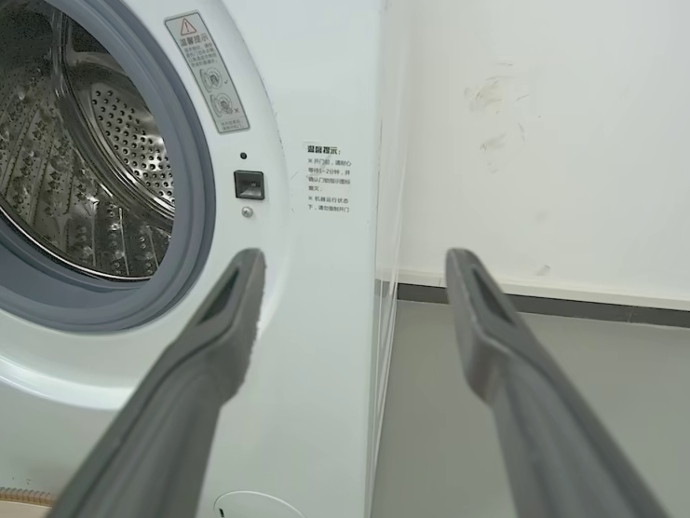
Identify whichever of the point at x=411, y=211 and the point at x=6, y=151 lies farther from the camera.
The point at x=411, y=211
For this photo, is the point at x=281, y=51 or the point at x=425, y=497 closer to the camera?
The point at x=281, y=51
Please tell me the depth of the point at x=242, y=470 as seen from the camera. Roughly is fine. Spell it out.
Forty-nine centimetres
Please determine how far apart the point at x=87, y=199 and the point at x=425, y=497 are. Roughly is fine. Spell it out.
Seventy centimetres
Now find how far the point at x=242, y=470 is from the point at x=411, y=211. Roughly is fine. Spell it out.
Sixty-two centimetres
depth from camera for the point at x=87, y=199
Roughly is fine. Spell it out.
Seventy-six centimetres
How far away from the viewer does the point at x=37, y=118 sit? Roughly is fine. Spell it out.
Seventy-one centimetres
